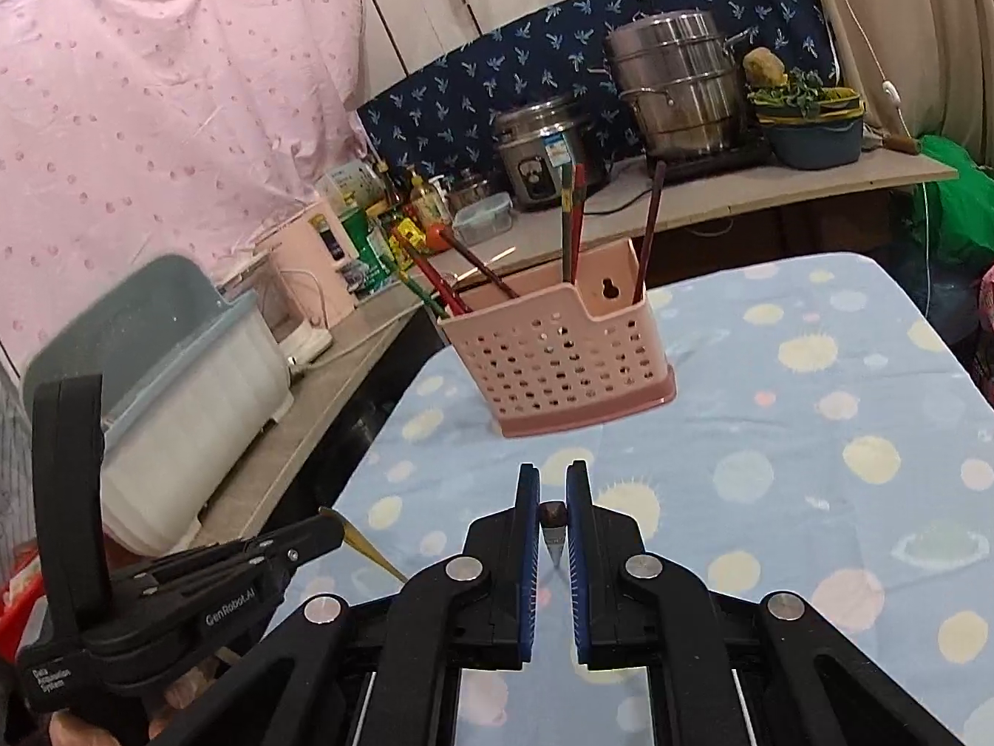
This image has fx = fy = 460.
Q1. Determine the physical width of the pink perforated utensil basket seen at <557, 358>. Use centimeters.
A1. 18.0 centimeters

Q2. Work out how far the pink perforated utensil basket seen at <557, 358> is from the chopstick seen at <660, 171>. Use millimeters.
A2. 188 millimeters

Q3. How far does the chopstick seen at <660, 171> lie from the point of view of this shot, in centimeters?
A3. 36.2 centimeters

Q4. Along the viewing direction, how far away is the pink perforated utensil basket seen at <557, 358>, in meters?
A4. 0.407 meters

